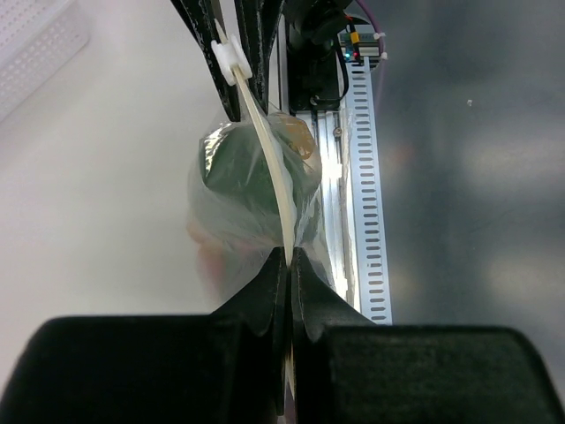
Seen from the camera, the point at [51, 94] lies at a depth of 46.6 cm.
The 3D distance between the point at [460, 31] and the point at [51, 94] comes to 59.3 cm.
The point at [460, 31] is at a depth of 50.9 cm.
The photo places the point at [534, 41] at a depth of 51.1 cm.
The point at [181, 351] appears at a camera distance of 3.3 cm.
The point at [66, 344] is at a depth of 3.3 cm.
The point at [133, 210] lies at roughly 44.9 cm from the camera.
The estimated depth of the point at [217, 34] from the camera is 12.7 cm.
